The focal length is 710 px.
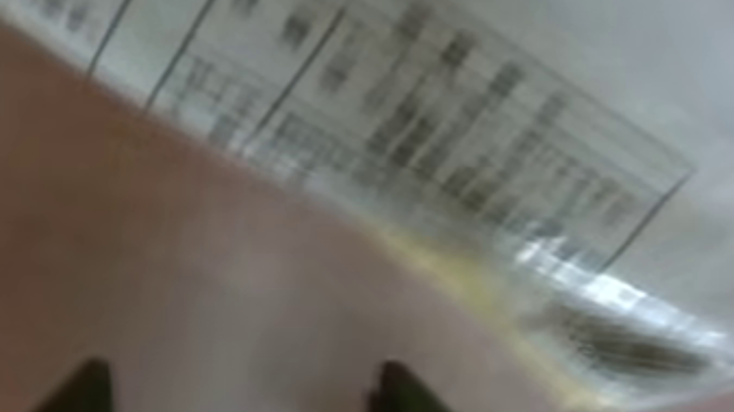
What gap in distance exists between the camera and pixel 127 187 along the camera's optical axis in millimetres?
136

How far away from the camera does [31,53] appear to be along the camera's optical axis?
0.360 feet

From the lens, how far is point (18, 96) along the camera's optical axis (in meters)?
0.12

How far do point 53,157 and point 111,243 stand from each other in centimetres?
2.8

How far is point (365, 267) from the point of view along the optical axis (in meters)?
0.15

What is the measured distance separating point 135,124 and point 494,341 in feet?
0.32

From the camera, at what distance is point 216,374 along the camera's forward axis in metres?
0.19

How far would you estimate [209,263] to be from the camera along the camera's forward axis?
154 mm

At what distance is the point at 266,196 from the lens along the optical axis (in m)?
0.14

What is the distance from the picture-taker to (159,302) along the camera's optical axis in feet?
0.55

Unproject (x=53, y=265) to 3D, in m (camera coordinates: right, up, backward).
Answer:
(-0.074, -0.014, -0.159)

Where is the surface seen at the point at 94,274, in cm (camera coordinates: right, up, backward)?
(-6.5, -1.6, -16.1)

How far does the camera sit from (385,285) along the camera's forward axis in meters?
0.16

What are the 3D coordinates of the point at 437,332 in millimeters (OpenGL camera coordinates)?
(15, -29, -170)
